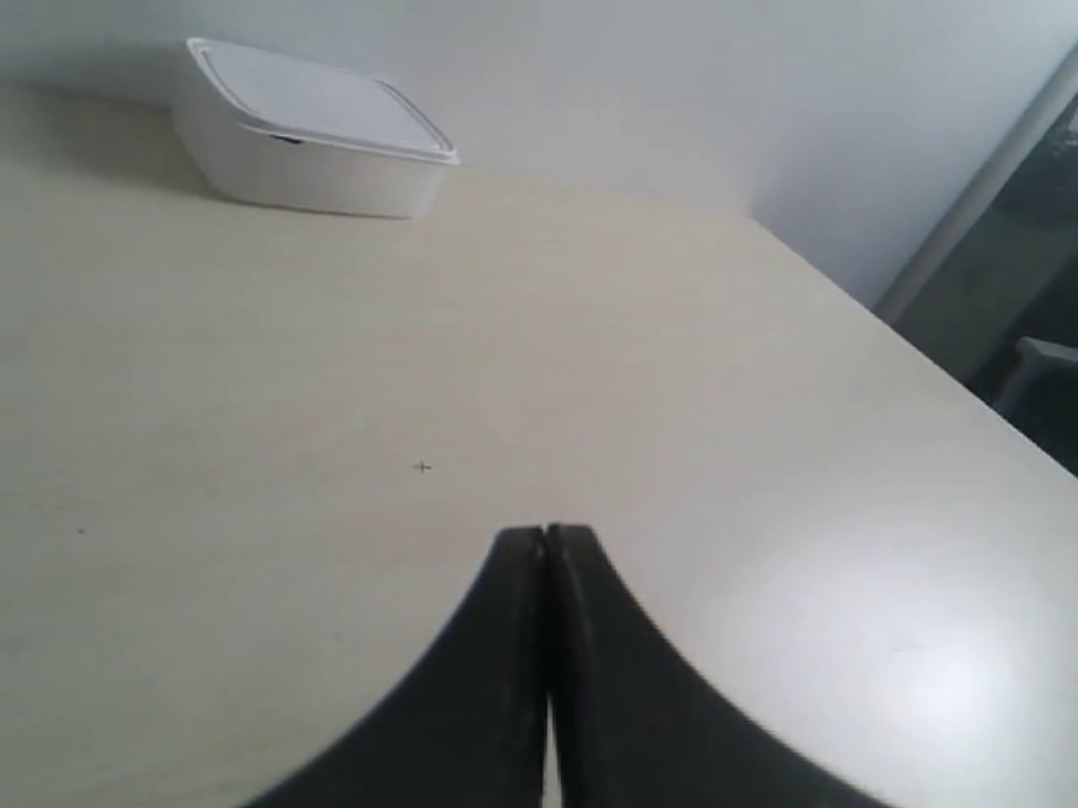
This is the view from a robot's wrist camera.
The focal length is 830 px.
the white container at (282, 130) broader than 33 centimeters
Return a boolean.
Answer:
false
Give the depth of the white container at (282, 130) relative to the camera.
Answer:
about 0.539 meters
